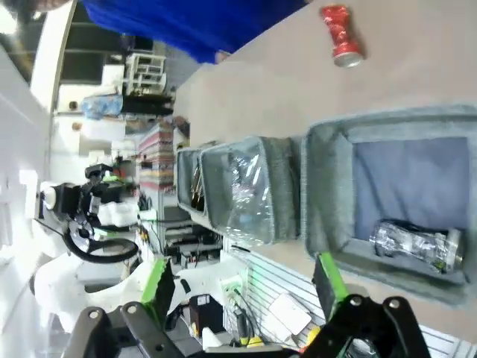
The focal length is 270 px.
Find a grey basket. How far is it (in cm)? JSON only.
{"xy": [273, 152], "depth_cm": 49.7}
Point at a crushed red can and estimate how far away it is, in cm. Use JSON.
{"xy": [346, 51], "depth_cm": 37.3}
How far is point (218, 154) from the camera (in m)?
0.727
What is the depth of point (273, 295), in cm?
86.3
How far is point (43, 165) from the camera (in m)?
4.281
